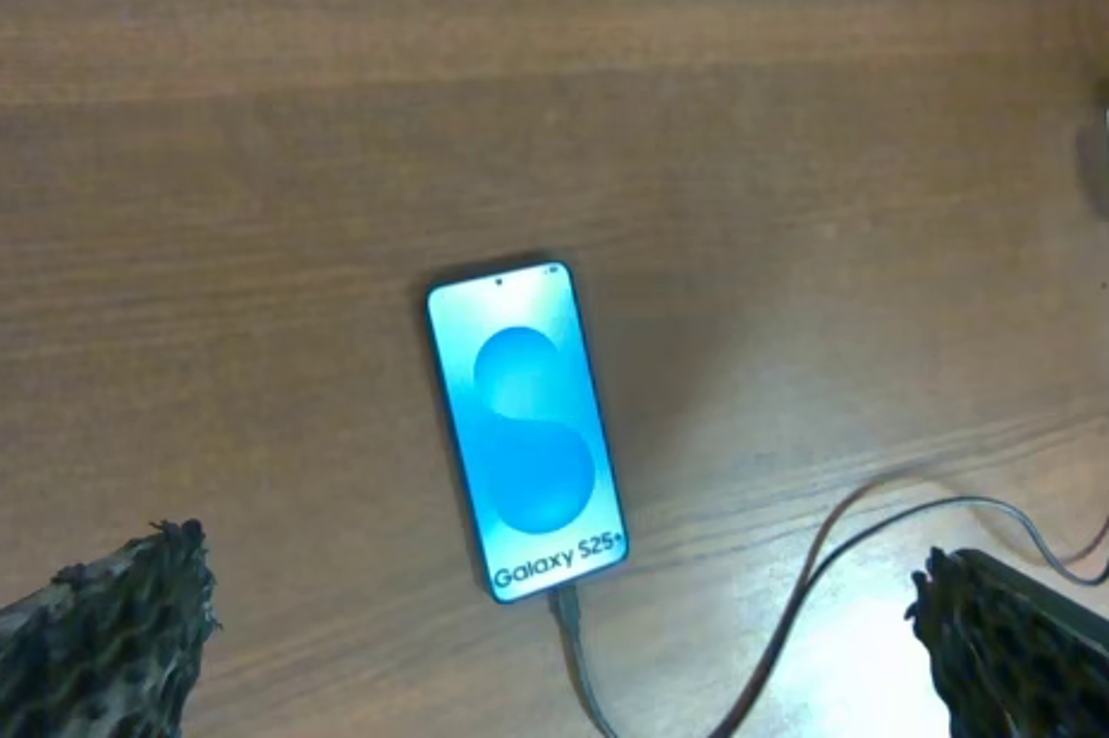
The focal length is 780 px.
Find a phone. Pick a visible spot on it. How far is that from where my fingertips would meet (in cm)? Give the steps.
Where the fingertips would meet: pixel (571, 584), depth: about 9.5 cm
Phone: pixel (507, 328), depth: about 37.7 cm
Ahead = object depth - fingertip depth = 37.7 - 9.5 = 28.2 cm
Right of the fingertips: about -3.3 cm
Down from the fingertips: about -2.5 cm
Distance = sqrt(ahead^2 + right^2 + down^2) = sqrt(28.2^2 + (-3.3)^2 + (-2.5)^2) = 28.5 cm
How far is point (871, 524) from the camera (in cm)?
46.8
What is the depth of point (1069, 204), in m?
0.541
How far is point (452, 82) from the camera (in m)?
0.383
